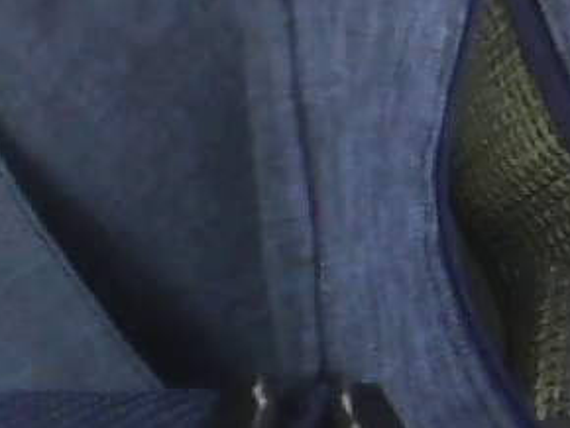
Taking depth into account, the surface at (301,315) and the surface at (260,403) are 1 centimetre apart.
The surface at (329,350) has a depth from the camera of 11 centimetres.
The scene depth at the surface at (327,291) is 11 centimetres.
Along the camera's viewing axis, the surface at (260,403) is 11 centimetres out.
The surface at (301,315) has a depth from the camera of 11 centimetres.
Along the camera's viewing axis, the surface at (401,275) is 12 centimetres out.
The estimated depth of the surface at (311,142) from the camera is 11 centimetres.
Seen from the camera, the surface at (358,252) lies at a depth of 11 centimetres.
